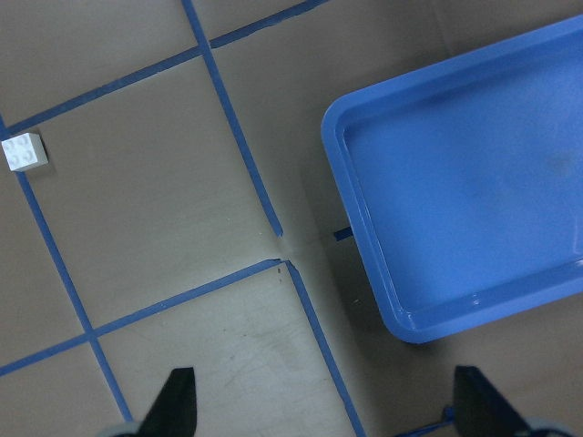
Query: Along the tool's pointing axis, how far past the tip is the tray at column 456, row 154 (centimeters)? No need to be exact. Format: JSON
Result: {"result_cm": 29}
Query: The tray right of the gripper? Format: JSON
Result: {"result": true}
